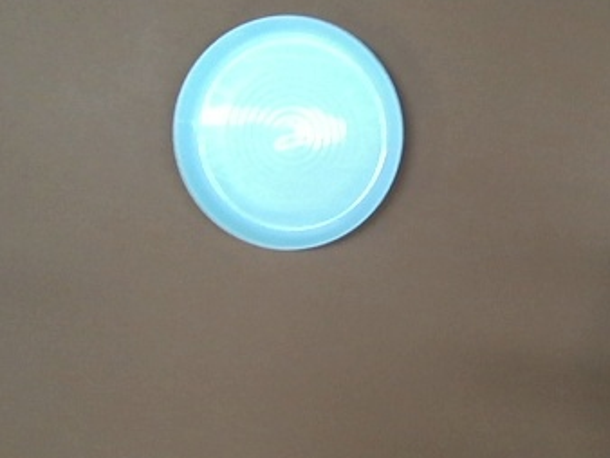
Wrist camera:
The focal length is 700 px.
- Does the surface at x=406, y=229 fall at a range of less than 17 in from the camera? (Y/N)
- N
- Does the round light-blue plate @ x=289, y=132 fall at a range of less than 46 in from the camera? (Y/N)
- Y
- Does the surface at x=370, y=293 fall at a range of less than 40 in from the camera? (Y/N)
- Y
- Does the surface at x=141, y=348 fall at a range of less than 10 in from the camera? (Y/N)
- N
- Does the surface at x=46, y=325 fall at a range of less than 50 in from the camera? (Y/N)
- Y
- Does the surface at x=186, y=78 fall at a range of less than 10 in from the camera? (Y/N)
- N
